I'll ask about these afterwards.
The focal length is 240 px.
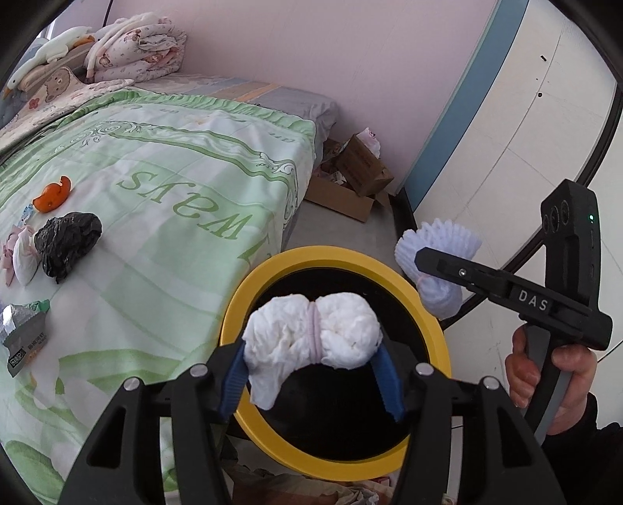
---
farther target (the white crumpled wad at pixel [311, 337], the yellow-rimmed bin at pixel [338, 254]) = the yellow-rimmed bin
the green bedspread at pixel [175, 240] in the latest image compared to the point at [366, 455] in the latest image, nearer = the point at [366, 455] in the latest image
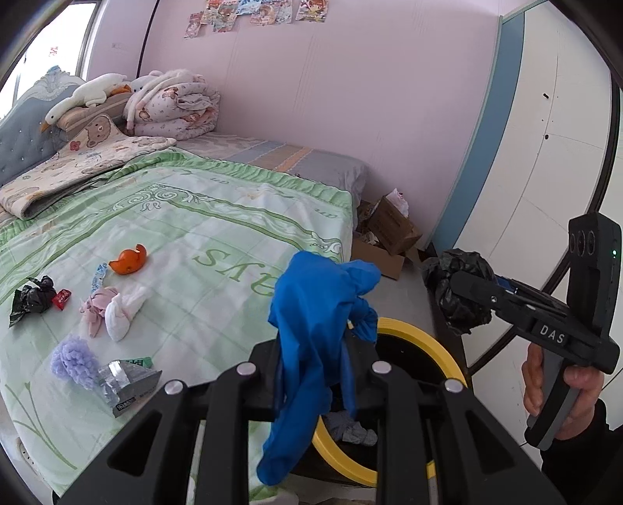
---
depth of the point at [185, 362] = 236 mm
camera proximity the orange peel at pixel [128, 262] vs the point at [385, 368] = the point at [385, 368]
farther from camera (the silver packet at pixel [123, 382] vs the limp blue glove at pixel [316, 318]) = the silver packet
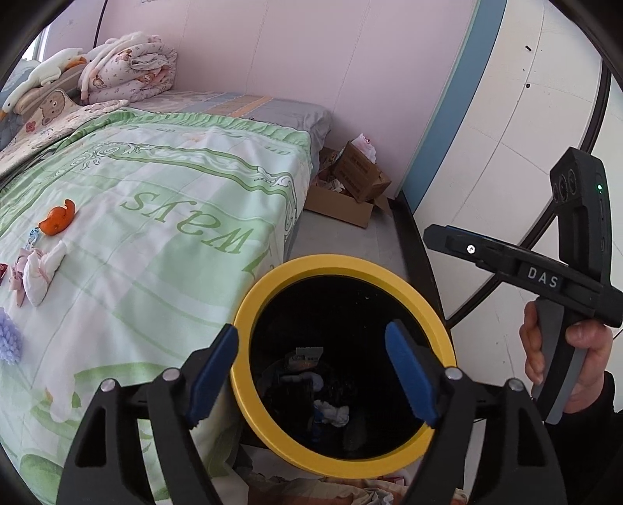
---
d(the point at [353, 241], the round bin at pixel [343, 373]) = 947 mm
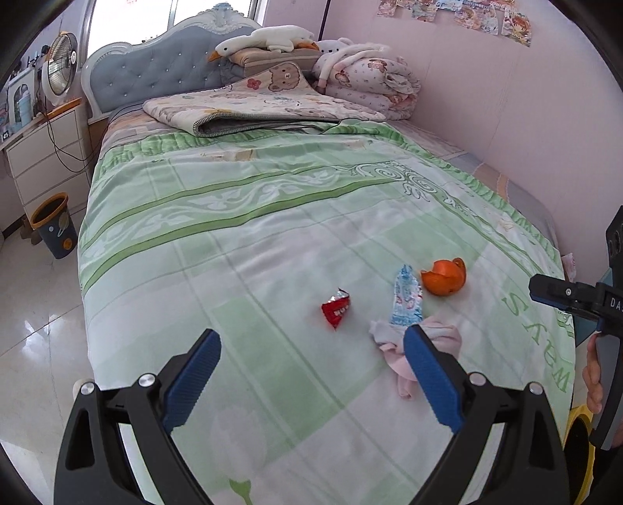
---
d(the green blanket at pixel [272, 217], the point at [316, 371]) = 195 mm
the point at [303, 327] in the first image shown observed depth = 99 mm
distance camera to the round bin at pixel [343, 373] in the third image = 433 mm
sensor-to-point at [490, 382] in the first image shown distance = 59 mm
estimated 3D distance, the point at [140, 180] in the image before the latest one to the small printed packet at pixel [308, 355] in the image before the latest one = 453 mm
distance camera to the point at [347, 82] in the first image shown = 1140 mm
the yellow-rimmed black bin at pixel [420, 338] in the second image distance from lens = 376 mm
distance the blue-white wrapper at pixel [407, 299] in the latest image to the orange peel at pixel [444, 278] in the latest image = 57 mm
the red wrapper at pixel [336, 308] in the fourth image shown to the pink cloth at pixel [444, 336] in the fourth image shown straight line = 94 mm
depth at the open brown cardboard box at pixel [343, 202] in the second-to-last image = 1358 mm
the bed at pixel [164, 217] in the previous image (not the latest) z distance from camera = 284 mm
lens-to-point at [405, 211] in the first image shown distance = 1403 mm
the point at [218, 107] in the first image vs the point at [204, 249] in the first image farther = the point at [218, 107] in the first image
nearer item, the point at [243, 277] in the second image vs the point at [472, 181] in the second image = the point at [243, 277] in the second image
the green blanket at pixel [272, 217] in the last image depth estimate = 294 mm
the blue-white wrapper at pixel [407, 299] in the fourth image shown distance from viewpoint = 224 mm
